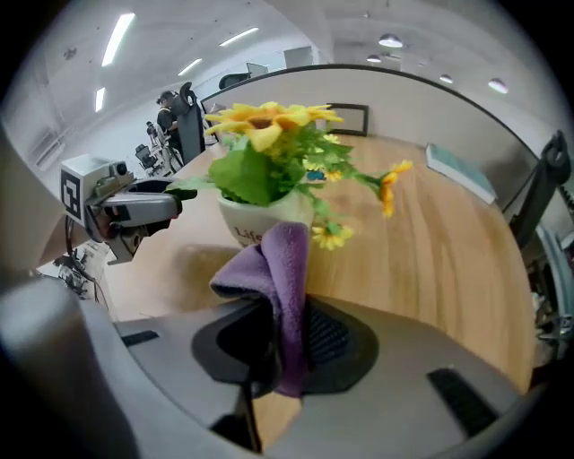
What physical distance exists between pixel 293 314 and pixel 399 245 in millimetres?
170

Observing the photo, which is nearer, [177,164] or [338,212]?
[338,212]

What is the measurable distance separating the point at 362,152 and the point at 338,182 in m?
0.175

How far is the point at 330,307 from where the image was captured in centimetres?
7.5

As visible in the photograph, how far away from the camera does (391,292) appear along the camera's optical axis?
0.401 feet

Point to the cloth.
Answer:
[280,261]

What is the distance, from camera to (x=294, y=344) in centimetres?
8.0

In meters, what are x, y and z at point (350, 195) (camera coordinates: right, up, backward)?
(0.112, 0.054, -0.223)

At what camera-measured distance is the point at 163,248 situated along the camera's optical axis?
0.212 metres

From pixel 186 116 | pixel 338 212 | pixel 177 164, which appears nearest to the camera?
pixel 338 212

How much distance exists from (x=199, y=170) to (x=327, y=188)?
0.443 m

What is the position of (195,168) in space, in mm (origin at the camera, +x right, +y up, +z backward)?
(-351, 220, -435)

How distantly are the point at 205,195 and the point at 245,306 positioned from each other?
30.4cm

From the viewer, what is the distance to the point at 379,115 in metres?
0.344

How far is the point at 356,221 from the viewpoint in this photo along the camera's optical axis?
18.8 centimetres

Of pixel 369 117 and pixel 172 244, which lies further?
pixel 369 117

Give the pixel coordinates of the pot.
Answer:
(255,220)

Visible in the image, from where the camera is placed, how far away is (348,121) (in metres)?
0.393

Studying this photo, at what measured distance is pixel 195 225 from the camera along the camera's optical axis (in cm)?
23.6
